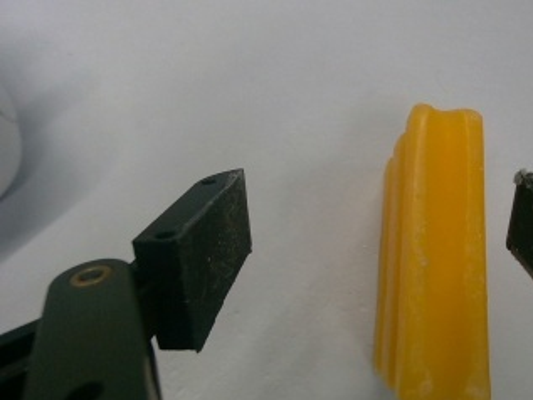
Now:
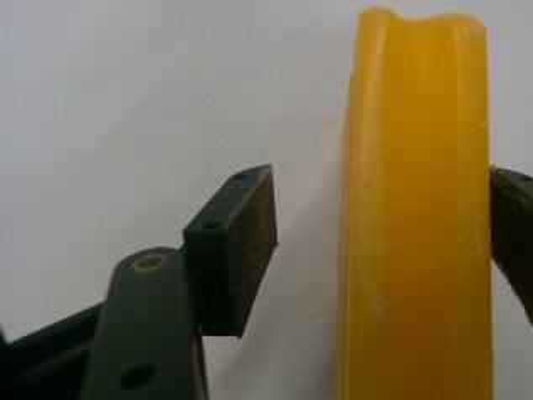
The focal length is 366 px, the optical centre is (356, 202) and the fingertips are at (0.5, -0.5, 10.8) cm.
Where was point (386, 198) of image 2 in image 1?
[425, 207]
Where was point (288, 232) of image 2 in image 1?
[342, 244]
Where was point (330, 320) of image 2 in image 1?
[370, 308]
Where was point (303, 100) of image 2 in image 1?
[357, 153]
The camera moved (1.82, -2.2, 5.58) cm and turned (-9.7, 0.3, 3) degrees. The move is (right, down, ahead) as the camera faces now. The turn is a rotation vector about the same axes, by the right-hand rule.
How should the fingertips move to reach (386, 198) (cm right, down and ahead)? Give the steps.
In image 1: (425, 207)
Lens distortion: small
Corrected for the turn = (425, 207) rotated by (9.7, -0.3, -3) degrees = (422, 141)
Parallax in y = 141 - 198 = -57 px
Pixels from centre = 141 - 202 = -61 px
Depth = (focal length * move down - pixels from centre * move ahead) / parallax = (366 * (-2.2) - (-61) * 5.58) / (-57) = (-805.2 - (-340.38)) / (-57) = -464.82 / (-57) = 8.2 cm
Right of the camera = (x - centre x) * depth / focal length = (386 - 356) * 8.2 / 366 = 0.7 cm
Down from the camera = (y - centre y) * depth / focal length = (198 - 202) * 8.2 / 366 = -0.1 cm
Offset = (right, down, depth) - fingertips = (0.7, -0.1, 8.2) - (0.5, -0.5, 10.8) = (0.2, 0.4, -2.6) cm
If I closed now, would that point be between the fingertips? maybe
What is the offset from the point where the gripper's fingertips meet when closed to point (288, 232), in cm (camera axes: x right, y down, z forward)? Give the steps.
In image 1: (342, 244)
Lens distortion: small
Corrected for the turn = (342, 244) rotated by (9.7, -0.3, -3) degrees = (341, 183)
Parallax in x = 341 - 288 = 53 px
Pixels from centre = 341 - 356 = -15 px
Depth = (focal length * move right - pixels from centre * move ahead) / parallax = (366 * 1.82 - (-15) * 5.58) / 53 = (666.12 - (-83.7)) / 53 = 749.82 / 53 = 14.1 cm
Right of the camera = (x - centre x) * depth / focal length = (288 - 356) * 14.1 / 366 = -2.6 cm
Down from the camera = (y - centre y) * depth / focal length = (232 - 202) * 14.1 / 366 = 1.2 cm
Offset = (right, down, depth) - fingertips = (-2.6, 1.2, 14.1) - (0.5, -0.5, 10.8) = (-3.1, 1.7, 3.3) cm
If I closed now, would that point be between the fingertips? no
